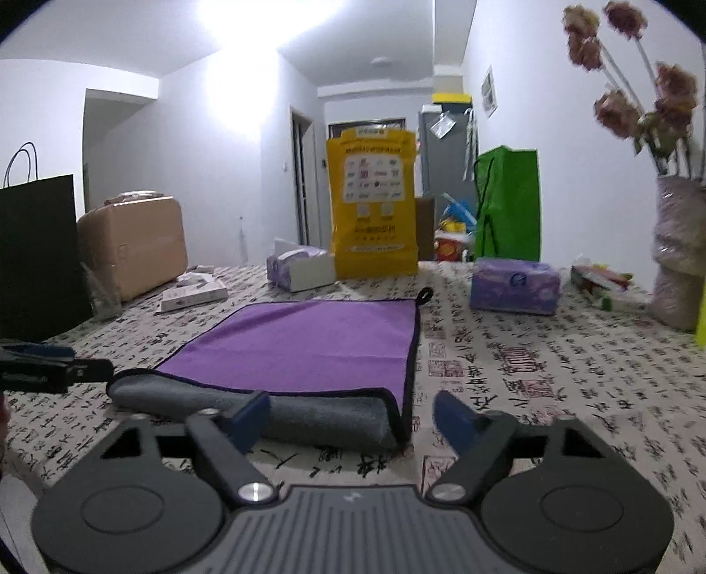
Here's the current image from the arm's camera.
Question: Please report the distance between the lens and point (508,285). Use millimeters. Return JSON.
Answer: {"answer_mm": 421}

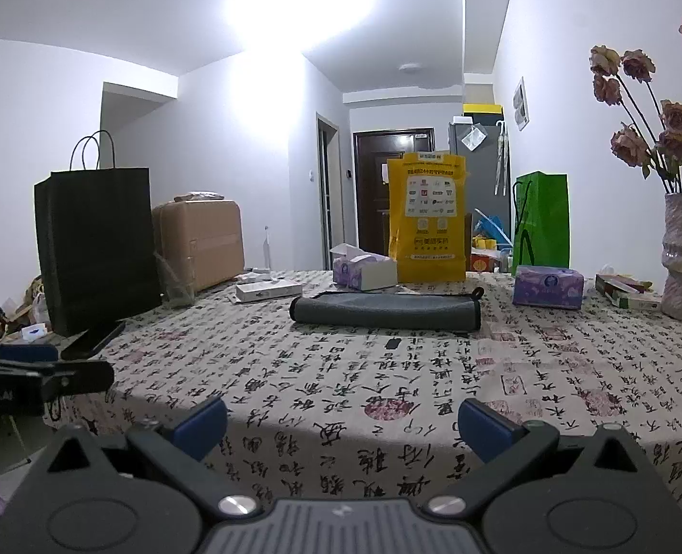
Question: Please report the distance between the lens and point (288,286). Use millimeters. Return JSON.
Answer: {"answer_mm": 759}

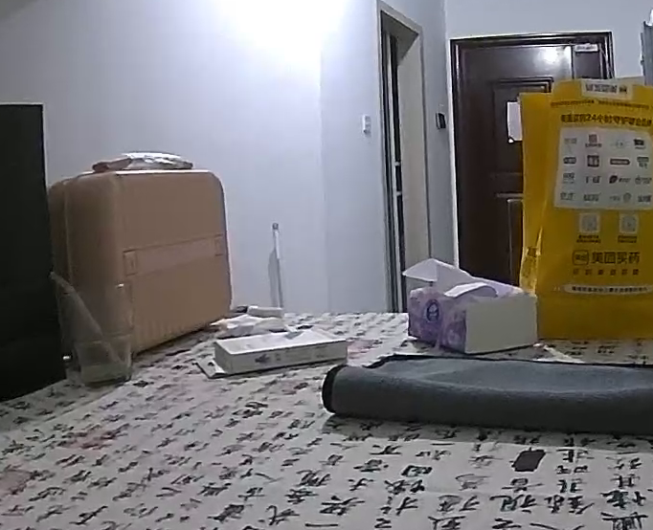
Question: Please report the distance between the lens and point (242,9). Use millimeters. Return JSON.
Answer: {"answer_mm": 3336}

